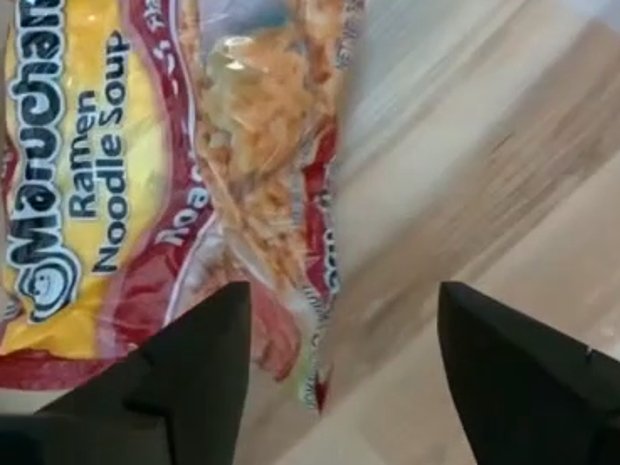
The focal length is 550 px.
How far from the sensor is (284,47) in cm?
14.7

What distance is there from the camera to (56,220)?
15.5cm

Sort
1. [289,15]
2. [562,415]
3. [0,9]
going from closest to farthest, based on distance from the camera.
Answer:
[562,415] → [289,15] → [0,9]

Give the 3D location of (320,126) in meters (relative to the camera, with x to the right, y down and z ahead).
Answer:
(0.003, -0.031, 0.155)

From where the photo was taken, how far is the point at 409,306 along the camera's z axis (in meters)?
0.193

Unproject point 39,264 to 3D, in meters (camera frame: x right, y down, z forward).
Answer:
(-0.079, 0.009, 0.156)

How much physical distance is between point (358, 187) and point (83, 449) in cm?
15.9

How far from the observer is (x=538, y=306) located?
19.4cm

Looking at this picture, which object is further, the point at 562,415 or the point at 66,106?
the point at 66,106

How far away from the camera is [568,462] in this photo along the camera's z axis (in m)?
0.066

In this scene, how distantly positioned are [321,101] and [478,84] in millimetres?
68

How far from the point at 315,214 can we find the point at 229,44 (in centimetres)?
5.3

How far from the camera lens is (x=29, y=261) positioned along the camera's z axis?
156mm

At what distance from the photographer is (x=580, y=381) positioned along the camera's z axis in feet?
0.218

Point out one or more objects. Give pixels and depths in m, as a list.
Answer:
- red-yellow Maruchan packet (172,158): 0.150 m

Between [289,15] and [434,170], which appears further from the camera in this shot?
[434,170]

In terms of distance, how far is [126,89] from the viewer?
0.494ft

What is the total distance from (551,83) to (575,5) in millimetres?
28
